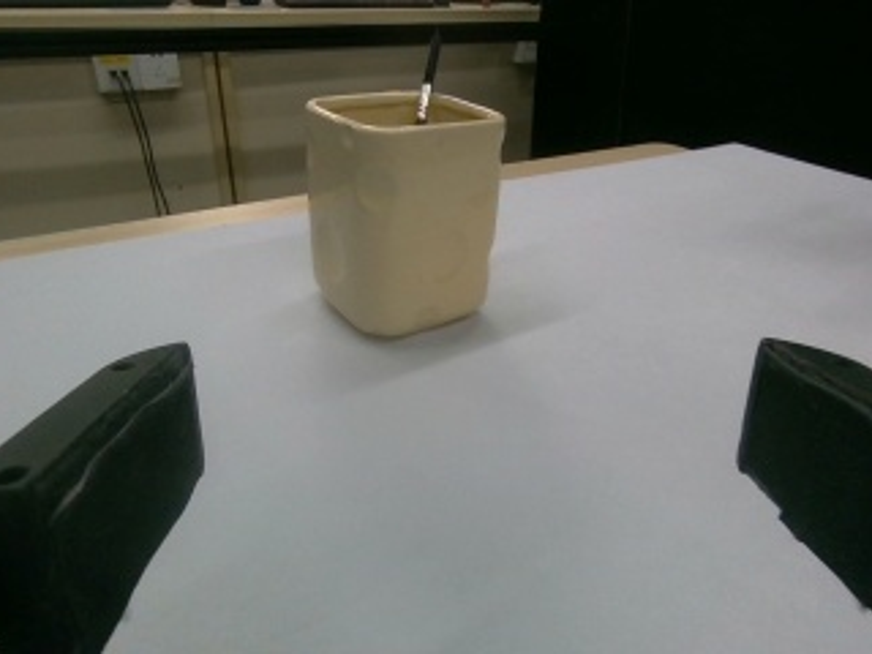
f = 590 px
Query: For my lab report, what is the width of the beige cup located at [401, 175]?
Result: roughly 9.4 cm
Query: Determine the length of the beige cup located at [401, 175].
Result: roughly 13.4 cm
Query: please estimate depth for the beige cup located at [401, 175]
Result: roughly 25.9 cm
